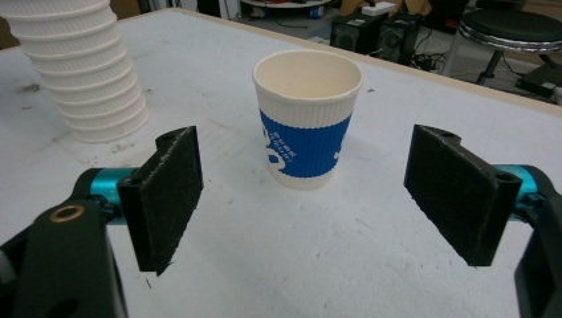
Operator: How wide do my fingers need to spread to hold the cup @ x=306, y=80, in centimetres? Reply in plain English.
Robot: The physical width of the cup @ x=306, y=80 comes out to 6.3 centimeters.
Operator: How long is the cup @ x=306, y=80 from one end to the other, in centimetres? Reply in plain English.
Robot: Lengthwise, the cup @ x=306, y=80 comes in at around 11.2 centimeters.
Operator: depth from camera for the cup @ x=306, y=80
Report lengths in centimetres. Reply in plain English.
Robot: The depth of the cup @ x=306, y=80 is 24.2 centimeters.
